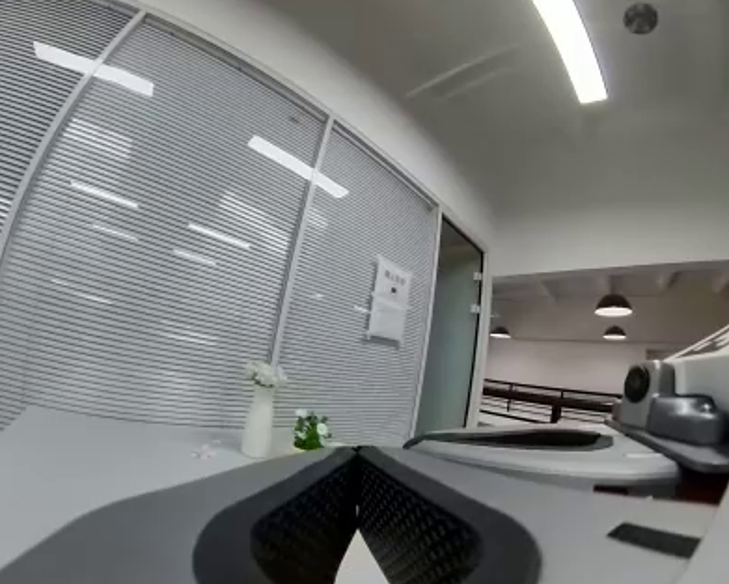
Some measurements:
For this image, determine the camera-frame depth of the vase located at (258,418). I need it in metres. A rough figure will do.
0.8 m or so.

